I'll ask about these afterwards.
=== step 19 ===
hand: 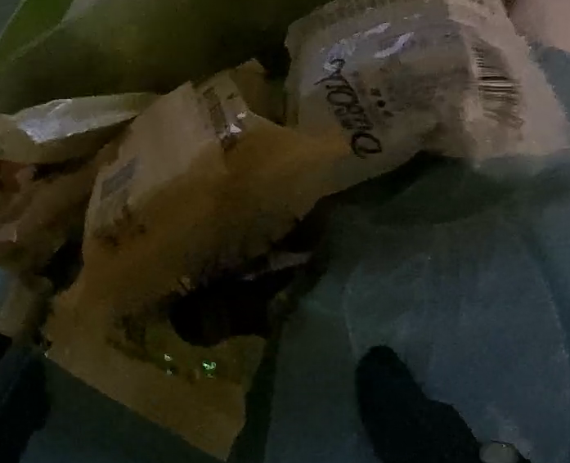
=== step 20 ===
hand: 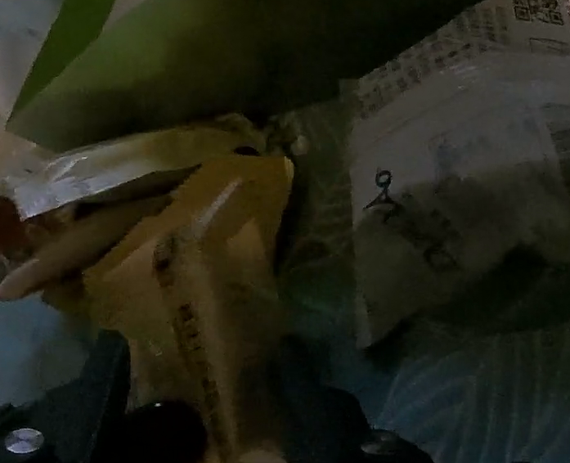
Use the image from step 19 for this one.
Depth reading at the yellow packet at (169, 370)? 13.2 cm
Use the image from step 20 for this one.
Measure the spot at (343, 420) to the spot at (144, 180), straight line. 10.7 cm
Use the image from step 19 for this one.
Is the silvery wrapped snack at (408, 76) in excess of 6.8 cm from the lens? Yes
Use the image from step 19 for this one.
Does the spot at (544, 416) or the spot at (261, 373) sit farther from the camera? The spot at (261, 373)
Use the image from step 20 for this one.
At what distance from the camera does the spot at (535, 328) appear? 9.0 cm
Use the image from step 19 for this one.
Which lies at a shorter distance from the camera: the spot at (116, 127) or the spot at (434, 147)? The spot at (434, 147)
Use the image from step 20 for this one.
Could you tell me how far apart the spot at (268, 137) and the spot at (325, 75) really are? 3.4 cm
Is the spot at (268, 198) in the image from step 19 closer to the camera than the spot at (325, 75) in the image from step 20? Yes
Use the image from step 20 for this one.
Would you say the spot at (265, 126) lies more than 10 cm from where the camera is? Yes
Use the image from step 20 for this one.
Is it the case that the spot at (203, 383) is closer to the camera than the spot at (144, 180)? Yes
